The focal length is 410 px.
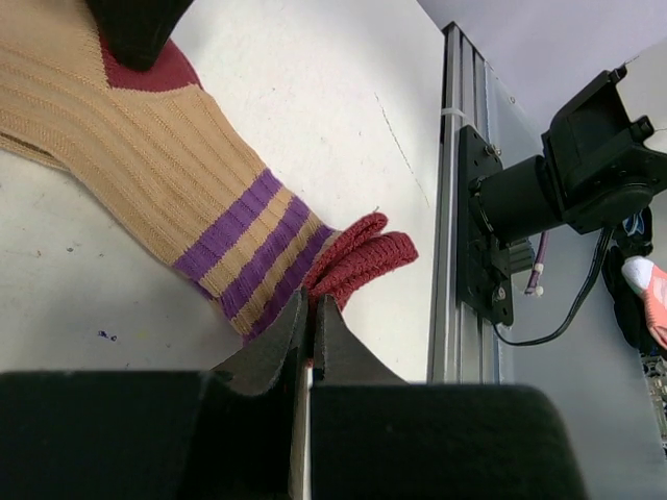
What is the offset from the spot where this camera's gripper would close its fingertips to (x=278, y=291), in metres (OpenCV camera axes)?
(-0.018, 0.000, 0.036)

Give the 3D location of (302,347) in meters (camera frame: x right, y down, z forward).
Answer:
(-0.007, 0.022, 0.096)

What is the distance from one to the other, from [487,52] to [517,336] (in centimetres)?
39.1

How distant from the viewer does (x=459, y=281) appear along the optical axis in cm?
31.1

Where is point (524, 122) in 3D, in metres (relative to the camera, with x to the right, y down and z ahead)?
(0.279, -0.189, 0.586)

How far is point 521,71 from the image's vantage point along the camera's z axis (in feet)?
1.818

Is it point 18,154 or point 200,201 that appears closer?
point 18,154

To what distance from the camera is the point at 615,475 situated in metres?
0.411

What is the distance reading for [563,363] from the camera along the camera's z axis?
41.0 cm

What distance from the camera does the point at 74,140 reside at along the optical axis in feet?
0.489

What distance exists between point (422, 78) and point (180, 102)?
0.290 m

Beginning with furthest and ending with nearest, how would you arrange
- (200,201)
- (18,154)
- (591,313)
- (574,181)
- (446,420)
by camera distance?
1. (591,313)
2. (574,181)
3. (200,201)
4. (18,154)
5. (446,420)

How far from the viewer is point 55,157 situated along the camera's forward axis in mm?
146

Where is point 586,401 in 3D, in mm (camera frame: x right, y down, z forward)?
(264, 155, 419)

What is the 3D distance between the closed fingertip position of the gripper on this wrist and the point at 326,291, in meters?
0.006

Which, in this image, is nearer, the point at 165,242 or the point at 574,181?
the point at 165,242

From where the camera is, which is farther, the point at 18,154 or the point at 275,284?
the point at 275,284

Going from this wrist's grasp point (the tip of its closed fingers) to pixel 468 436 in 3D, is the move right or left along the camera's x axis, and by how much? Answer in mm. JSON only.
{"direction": "right", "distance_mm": 16}

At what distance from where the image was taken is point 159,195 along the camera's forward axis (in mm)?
163

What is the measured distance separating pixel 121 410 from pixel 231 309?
0.140 m

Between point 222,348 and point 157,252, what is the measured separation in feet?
0.155

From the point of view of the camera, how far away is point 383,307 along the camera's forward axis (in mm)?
250

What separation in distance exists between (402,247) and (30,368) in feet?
0.446

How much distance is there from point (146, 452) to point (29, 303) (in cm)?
13.2

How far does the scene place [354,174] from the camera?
10.73 inches

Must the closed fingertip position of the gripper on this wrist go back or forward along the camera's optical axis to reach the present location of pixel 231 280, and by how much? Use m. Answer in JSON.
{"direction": "forward", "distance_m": 0.022}

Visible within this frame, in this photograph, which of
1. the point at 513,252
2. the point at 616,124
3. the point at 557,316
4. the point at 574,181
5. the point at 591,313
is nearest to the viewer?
the point at 616,124
